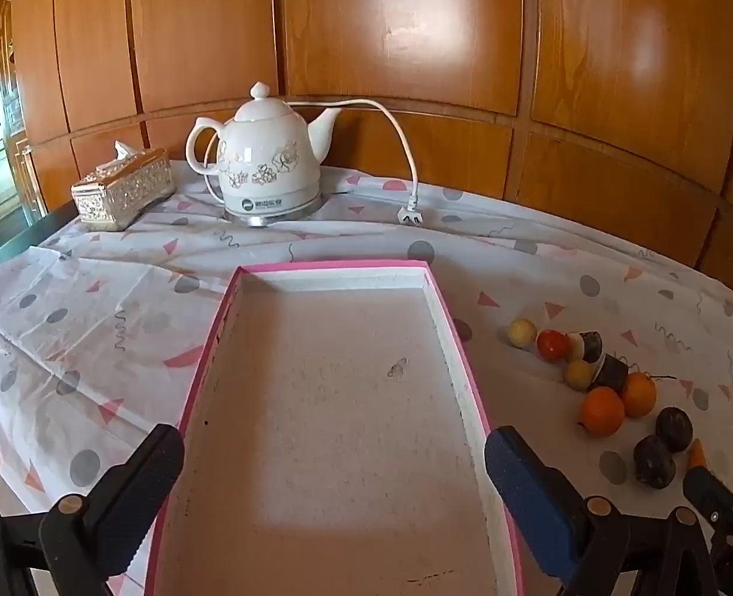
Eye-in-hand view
<question>How far apart, point to point, are the spot at column 387, row 368 and the spot at column 176, row 358, in cm? Just the number.</question>
<answer>18.0</answer>
<question>Depth estimate for the spot at column 387, row 368, please. (in cm) Just the number.</question>
<answer>27.7</answer>
<question>Is distance camera to the spot at column 489, row 135 smaller than 97 cm?</question>
<answer>yep</answer>
<question>please estimate depth for the spot at column 104, row 154
(in cm) Just the number.</question>
<answer>72.0</answer>
<question>Is the spot at column 370, row 330 nearer to the point the photo was taken from than the spot at column 198, row 528?</question>
<answer>nope</answer>
